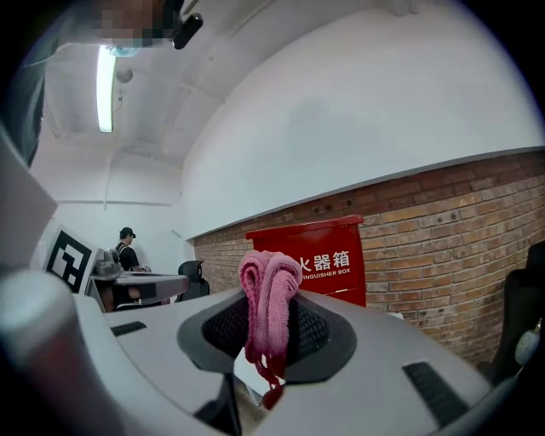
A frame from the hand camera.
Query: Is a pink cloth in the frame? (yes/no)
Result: yes
